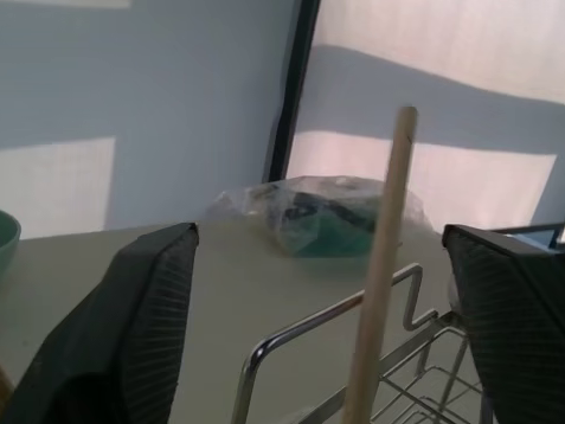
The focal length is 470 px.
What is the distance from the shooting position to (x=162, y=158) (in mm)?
821

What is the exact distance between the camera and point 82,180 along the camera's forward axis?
74.3 centimetres

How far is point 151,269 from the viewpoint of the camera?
0.241 ft

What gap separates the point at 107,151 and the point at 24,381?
74.5 centimetres

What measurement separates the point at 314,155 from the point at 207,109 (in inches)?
11.64

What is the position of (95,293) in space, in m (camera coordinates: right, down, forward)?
(-0.028, 0.012, 0.069)

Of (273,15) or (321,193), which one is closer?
(321,193)

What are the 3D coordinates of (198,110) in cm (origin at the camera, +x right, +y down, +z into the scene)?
(-15.0, -18.0, 83.0)

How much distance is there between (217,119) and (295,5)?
26.3 centimetres

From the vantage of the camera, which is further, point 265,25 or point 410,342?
point 265,25

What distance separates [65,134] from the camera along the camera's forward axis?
700 millimetres

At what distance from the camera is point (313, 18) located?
2.876ft

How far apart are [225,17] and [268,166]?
31.2 cm

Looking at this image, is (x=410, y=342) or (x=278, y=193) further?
(x=278, y=193)

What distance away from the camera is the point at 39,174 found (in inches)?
27.38

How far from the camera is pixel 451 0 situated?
105.9 cm

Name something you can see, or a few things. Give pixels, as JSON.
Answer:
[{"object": "wire basket", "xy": [423, 413]}]

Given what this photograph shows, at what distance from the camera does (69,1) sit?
2.077 feet
